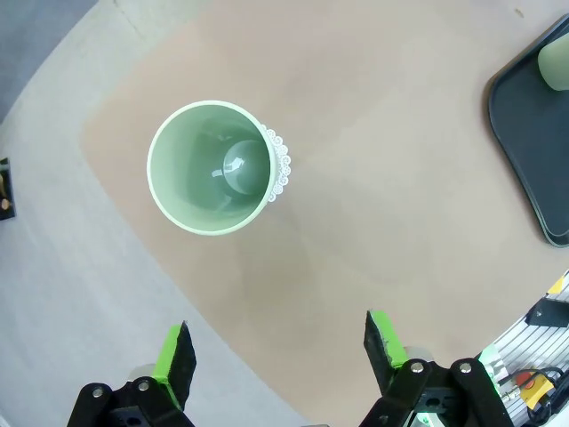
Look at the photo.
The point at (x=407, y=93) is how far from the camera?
Approx. 13.0 inches.
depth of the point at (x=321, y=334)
Approx. 15.2 inches.
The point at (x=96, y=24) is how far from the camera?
Approx. 44.3 inches.
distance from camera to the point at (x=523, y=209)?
Approx. 13.4 inches.
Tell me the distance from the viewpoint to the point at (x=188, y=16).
Approx. 43.7 inches.
